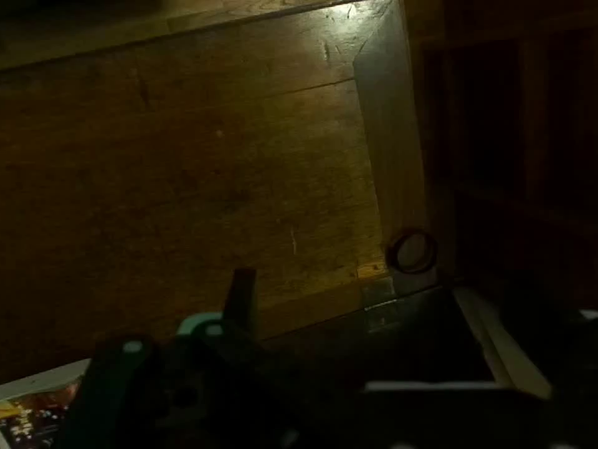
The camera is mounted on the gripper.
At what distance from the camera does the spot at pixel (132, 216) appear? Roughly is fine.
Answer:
46 cm
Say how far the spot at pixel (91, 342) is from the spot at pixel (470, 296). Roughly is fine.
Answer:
43 cm
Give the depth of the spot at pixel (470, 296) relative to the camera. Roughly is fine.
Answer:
54 cm
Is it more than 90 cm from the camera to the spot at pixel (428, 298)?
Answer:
No
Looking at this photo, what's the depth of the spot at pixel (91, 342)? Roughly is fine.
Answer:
48 cm
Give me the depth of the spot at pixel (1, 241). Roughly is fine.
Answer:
44 cm
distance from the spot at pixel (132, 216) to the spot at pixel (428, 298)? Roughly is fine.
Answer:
35 cm
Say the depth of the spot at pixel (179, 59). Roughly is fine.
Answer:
42 cm
